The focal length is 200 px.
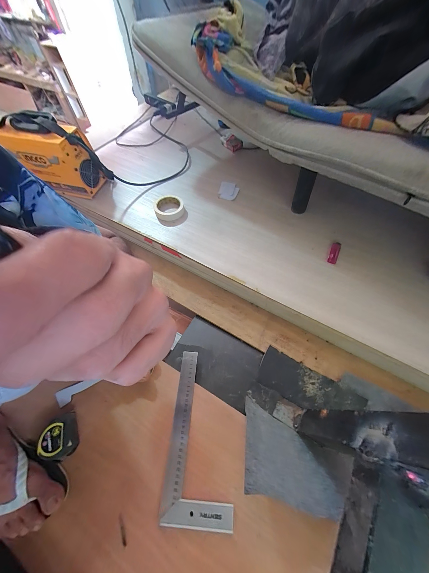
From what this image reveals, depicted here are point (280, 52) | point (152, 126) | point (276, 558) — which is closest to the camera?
point (276, 558)

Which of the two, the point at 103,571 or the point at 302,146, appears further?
the point at 302,146

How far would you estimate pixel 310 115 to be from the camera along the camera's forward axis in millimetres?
501

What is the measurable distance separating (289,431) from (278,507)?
12.5 cm

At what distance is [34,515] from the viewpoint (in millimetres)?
358

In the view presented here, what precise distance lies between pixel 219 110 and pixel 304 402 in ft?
2.603

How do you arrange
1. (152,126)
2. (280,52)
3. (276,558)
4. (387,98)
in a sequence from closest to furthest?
(276,558)
(387,98)
(280,52)
(152,126)

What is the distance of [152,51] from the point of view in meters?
0.578

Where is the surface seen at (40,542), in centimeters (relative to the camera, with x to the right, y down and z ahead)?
(-31.5, 46.3, 36.6)

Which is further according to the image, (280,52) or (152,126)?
(152,126)

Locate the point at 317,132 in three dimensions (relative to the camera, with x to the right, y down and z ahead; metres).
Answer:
(0.243, -0.363, 0.477)

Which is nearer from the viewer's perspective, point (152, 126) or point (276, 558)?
point (276, 558)

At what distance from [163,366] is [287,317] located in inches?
13.97

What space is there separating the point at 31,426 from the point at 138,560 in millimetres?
336

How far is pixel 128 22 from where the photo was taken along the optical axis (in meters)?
0.977

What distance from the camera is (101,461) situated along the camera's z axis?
16.37 inches

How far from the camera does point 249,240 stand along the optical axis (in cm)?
62.9

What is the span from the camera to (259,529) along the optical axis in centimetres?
36.4

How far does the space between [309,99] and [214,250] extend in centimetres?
45.9

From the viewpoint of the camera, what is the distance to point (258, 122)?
54.8 cm

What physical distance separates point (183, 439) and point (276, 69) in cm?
93.6

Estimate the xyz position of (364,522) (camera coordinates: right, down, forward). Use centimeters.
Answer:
(15.1, 23.7, 20.3)

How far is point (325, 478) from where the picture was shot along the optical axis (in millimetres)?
388
